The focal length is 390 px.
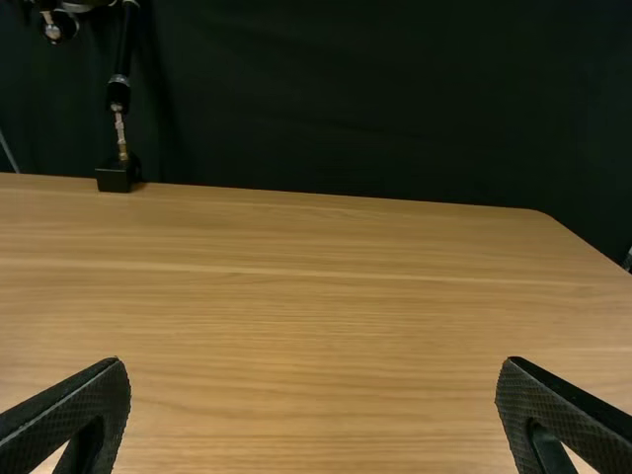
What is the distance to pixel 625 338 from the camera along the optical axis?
38.2cm

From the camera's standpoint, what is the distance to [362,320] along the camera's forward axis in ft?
1.20

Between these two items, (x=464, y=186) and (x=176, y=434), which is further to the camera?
(x=464, y=186)

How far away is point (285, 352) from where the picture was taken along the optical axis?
32.1cm

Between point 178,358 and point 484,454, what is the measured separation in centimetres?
23.2

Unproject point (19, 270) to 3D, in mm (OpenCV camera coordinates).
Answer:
(-291, 32, 380)

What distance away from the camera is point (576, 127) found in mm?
667

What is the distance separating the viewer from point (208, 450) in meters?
0.24

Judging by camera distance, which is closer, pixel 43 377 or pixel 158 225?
pixel 43 377

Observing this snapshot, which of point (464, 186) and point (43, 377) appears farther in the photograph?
point (464, 186)

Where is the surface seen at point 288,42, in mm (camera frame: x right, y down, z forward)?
(-33, -312, 607)

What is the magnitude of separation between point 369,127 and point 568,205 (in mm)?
421

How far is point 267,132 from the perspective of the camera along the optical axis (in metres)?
0.67

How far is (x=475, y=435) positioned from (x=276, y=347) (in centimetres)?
16.3

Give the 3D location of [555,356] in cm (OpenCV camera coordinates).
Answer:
(22.5, 10.8, 34.6)

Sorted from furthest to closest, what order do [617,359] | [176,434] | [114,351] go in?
[617,359] > [114,351] > [176,434]

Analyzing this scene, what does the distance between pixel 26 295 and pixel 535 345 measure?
0.48 m

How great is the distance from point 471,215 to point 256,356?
45.0cm

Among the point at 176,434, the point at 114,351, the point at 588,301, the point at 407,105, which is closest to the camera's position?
the point at 176,434

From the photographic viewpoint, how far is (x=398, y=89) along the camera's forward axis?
64.0cm

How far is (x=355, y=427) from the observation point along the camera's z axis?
26.5 cm

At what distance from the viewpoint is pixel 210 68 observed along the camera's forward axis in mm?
623

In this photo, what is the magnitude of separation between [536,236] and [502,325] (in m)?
0.26
